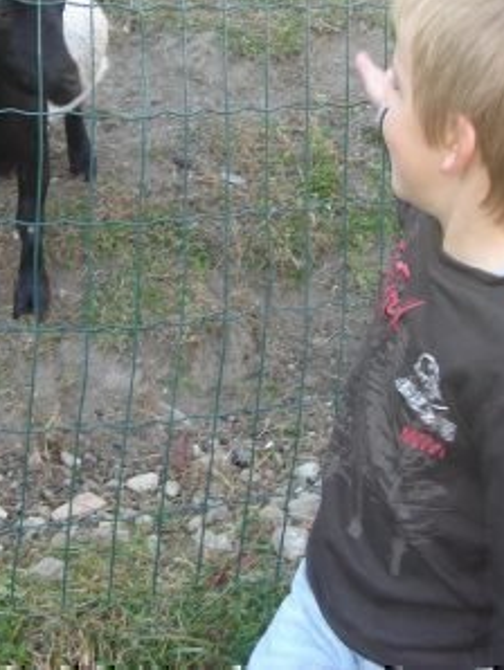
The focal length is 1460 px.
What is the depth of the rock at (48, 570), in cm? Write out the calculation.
Opposite edges: (28, 569), (64, 569)
Physical size ≈ 8.4 cm
Size in the image = 64 − 28 = 36 px
Depth = focal length × physical size ÷ size in the image = 1460 × 8.4 ÷ 36 = 340.7 cm
